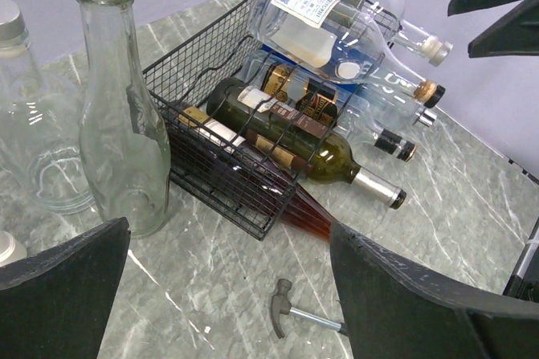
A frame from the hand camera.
**Which way would a fan aimed from the black cap at column 440, row 89 at the wine bottle at column 234, row 99 push the air, right or left as seen by the camera?**
left

**Knock the black cap at column 440, row 89 into the wine bottle at column 234, row 99: which way does the wine bottle at column 234, row 99 go on camera, left or right?**
left

